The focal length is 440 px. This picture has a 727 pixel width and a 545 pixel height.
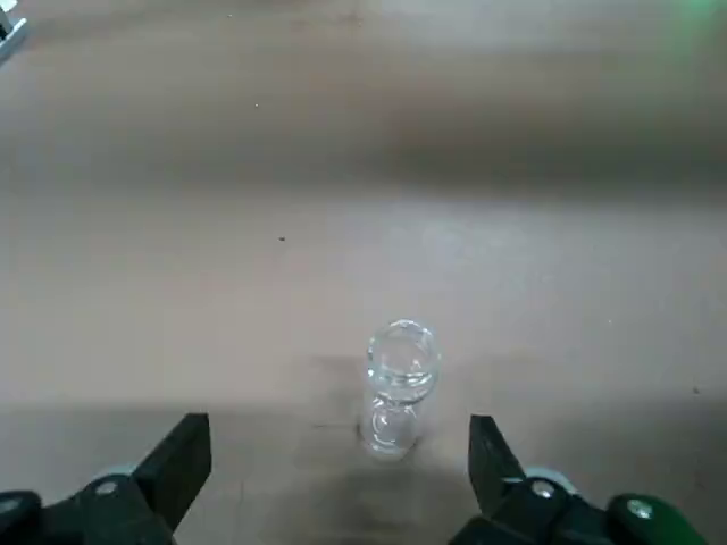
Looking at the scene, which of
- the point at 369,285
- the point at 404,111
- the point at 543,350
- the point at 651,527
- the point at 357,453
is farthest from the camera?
the point at 404,111

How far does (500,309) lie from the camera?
0.237 metres

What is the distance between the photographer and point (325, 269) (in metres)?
0.251

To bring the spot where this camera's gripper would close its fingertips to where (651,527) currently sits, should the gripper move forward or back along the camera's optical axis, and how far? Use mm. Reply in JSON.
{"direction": "back", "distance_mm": 73}

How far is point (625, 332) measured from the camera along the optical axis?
230 millimetres

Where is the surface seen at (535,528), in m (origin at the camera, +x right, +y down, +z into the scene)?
(0.032, 0.047, 0.082)

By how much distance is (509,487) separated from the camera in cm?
10.2

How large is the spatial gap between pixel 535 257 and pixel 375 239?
0.313ft

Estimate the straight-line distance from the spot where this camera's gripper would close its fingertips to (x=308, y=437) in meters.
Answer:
0.046

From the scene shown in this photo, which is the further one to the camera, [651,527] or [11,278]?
[11,278]

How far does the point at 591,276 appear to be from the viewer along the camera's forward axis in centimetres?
25.2

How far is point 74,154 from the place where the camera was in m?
0.308

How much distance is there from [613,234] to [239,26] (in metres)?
0.391

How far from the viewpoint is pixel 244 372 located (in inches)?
8.35

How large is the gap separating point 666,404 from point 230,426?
0.203 m

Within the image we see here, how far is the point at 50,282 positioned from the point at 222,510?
0.531ft

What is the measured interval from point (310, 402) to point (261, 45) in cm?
35.0

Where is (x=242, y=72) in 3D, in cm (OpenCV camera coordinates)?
(-10.7, -17.9, 38.0)

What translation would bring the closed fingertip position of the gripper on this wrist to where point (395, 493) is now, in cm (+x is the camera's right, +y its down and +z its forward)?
(2.1, 3.8, 2.5)

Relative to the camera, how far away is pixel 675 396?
20.9 centimetres

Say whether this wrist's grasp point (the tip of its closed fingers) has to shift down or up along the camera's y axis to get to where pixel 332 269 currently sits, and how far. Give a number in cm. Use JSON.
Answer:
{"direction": "up", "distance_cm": 5.6}

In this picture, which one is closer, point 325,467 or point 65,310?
point 325,467

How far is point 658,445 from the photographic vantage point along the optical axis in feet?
0.639

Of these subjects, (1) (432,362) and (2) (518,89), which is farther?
(2) (518,89)

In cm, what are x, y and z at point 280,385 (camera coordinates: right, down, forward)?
(-4.0, 5.1, 20.8)

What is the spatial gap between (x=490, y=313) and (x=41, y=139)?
13.20 inches

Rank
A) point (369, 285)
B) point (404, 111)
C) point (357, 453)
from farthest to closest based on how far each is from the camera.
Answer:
point (404, 111) → point (369, 285) → point (357, 453)
